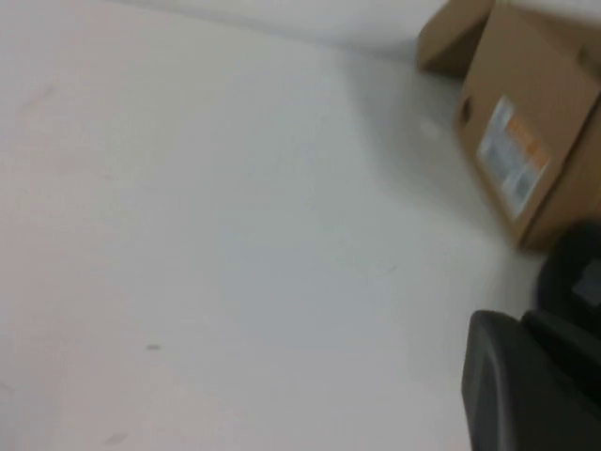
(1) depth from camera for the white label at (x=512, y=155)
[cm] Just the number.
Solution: 44.9
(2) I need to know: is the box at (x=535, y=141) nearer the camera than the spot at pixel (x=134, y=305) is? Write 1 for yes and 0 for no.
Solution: 0
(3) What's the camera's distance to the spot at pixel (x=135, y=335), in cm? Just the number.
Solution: 27.3
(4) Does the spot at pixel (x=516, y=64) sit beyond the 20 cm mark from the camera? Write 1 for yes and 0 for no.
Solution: 1
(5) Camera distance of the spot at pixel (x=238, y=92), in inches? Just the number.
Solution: 20.8
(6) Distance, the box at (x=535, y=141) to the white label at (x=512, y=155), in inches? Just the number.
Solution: 1.3
